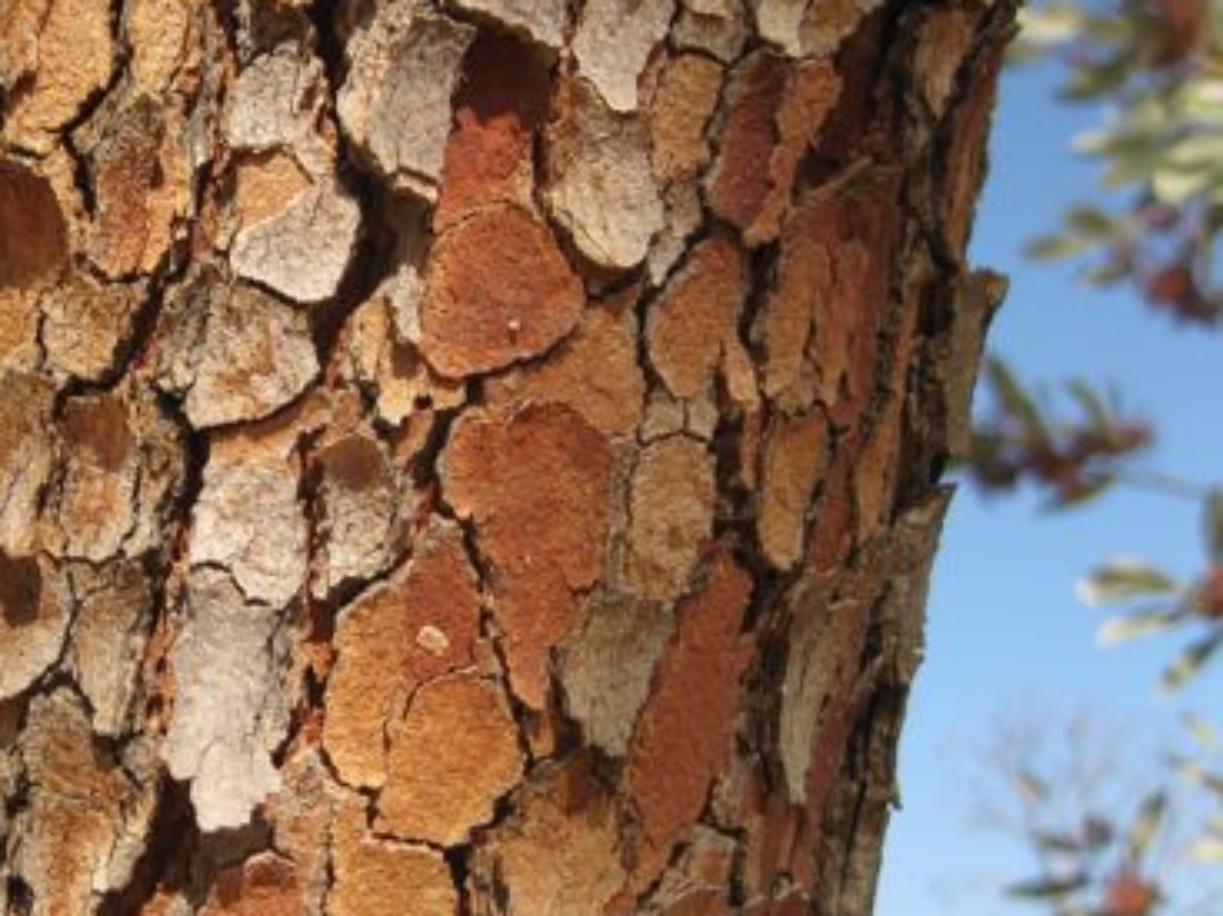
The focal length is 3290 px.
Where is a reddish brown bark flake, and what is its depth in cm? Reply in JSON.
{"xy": [494, 228], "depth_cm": 60.6}
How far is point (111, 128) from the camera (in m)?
0.613
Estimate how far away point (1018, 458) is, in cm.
108.8
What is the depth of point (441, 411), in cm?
60.4
